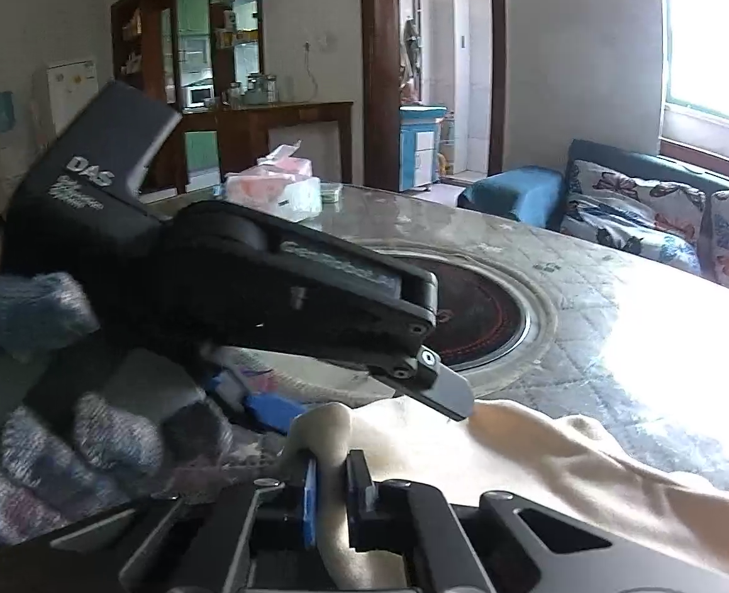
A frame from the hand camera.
Estimate the camera's range to point [170, 148]. [m] No need to be exact. 3.7m
I'd like the distance from the camera to point [195, 46]. [m] No need to be exact. 4.1m
In this picture, how far from the camera is point [463, 113]? [m] No need to be exact. 4.4m
Nearer to camera: point [198, 322], or point [363, 44]? point [198, 322]
Judging from the image, how far is point [198, 322] from point [363, 44]? [m] No need to be exact. 2.8m
More than 0.08m between the camera and point [409, 277]? yes
